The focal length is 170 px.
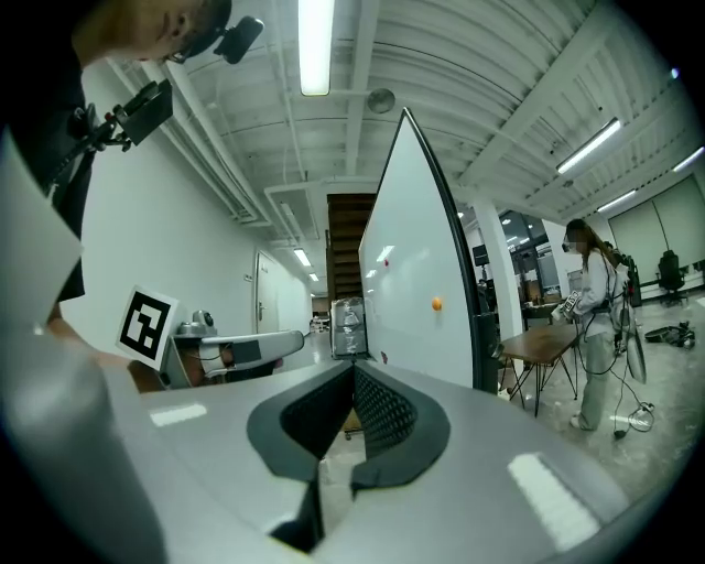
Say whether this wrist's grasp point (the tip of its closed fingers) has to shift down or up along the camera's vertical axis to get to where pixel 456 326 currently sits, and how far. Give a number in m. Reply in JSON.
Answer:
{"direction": "down", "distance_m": 0.038}

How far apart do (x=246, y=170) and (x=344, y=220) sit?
1.484 meters

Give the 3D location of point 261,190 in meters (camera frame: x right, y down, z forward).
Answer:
(-1.290, -1.268, 2.003)

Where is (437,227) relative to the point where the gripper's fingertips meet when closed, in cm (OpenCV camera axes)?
(19.0, -16.8, 22.4)

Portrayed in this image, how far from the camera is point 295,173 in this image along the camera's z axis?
184.3cm

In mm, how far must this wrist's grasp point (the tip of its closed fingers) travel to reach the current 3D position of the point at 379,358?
956

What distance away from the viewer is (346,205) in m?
2.299

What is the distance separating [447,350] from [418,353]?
153 millimetres

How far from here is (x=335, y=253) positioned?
117.66 inches

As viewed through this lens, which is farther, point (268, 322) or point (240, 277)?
point (268, 322)

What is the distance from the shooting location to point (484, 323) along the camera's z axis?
0.710 ft

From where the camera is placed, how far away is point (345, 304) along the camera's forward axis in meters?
2.629

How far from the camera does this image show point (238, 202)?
1924 mm

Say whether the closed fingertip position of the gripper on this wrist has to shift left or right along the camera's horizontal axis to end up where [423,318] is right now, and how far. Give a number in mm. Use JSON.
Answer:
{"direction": "right", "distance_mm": 197}

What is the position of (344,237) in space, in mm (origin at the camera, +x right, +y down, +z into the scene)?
(-153, -704, 2685)

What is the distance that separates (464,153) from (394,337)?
237.0cm

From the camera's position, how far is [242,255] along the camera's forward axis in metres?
2.326

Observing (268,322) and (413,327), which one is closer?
(413,327)

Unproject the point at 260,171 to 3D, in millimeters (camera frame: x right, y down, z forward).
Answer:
(-1148, -1347, 1689)

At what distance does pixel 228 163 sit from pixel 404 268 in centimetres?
182.7

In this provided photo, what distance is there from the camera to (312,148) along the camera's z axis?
59.76 inches

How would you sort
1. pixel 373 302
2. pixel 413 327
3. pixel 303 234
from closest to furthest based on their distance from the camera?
1. pixel 413 327
2. pixel 373 302
3. pixel 303 234

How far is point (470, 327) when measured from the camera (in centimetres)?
24.4

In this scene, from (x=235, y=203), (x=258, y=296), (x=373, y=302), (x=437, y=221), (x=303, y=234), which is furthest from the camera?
(x=303, y=234)

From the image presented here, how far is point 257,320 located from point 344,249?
194.3cm

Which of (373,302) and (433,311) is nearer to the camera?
(433,311)

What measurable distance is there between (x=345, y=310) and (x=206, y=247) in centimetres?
207.0
